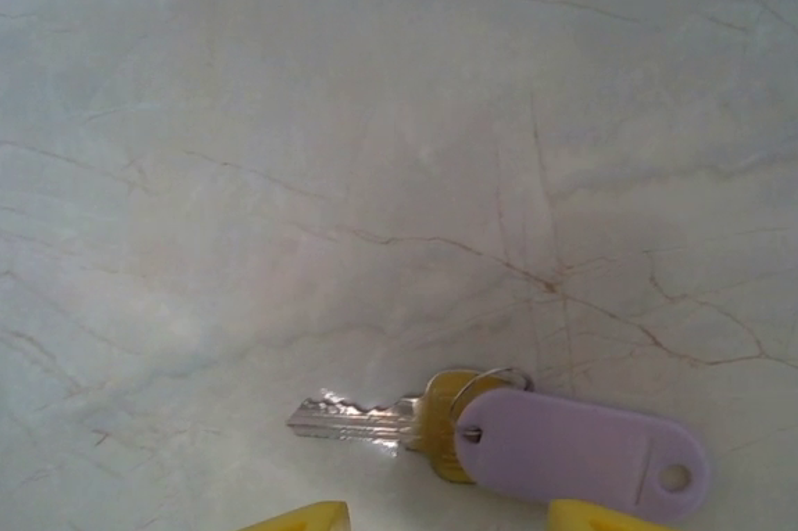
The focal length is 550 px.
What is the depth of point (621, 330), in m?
0.10
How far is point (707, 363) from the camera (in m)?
0.10
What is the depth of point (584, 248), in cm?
10.5
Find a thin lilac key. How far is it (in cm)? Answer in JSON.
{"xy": [535, 447], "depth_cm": 10.8}
